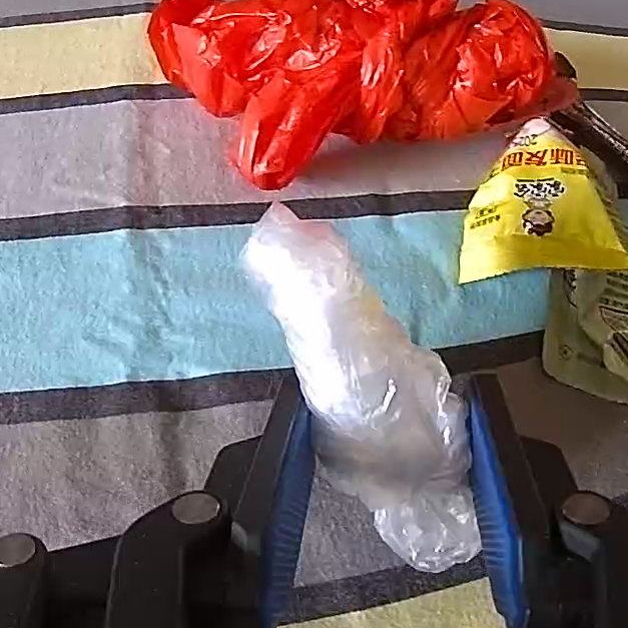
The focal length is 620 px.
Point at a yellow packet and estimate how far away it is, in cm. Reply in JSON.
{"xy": [537, 210], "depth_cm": 16.6}
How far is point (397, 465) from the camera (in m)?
0.114
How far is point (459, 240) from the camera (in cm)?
18.2
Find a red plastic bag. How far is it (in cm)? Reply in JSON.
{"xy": [364, 61], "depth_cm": 16.4}
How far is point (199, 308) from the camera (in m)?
0.148
